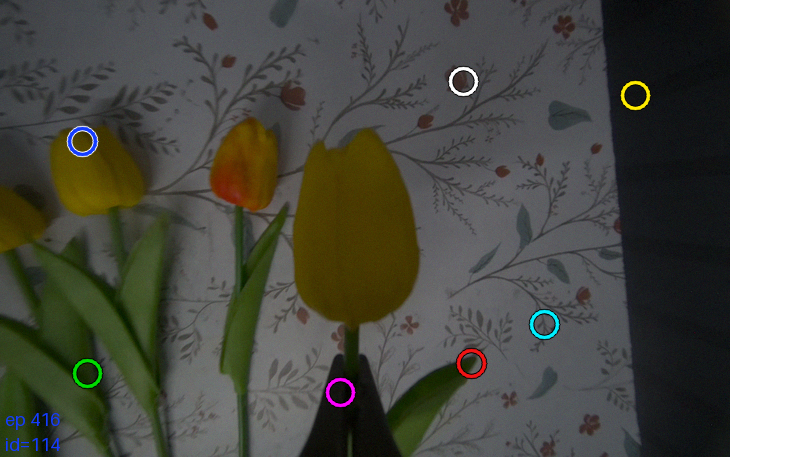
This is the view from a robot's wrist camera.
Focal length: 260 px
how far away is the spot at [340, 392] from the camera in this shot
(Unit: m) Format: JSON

{"value_m": 0.074}

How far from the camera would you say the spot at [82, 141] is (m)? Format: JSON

{"value_m": 0.123}

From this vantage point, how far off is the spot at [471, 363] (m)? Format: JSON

{"value_m": 0.175}

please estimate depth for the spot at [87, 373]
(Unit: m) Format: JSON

{"value_m": 0.153}

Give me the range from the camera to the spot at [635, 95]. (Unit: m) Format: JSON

{"value_m": 0.161}

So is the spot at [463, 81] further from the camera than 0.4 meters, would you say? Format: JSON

{"value": false}

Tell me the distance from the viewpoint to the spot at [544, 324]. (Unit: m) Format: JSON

{"value_m": 0.181}

